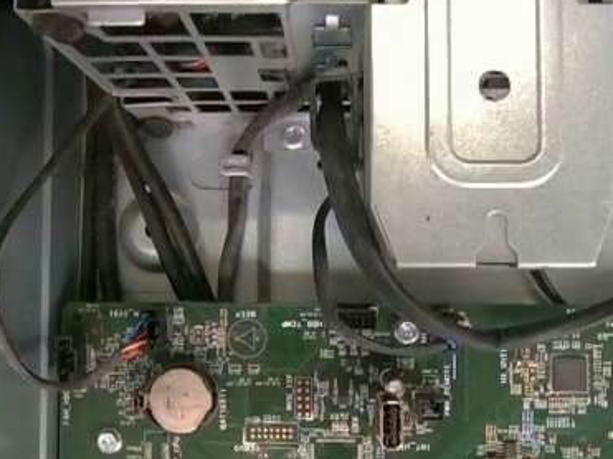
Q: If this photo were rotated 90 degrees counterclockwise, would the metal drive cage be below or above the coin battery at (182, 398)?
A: above
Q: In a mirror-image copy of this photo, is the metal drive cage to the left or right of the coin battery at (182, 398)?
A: left
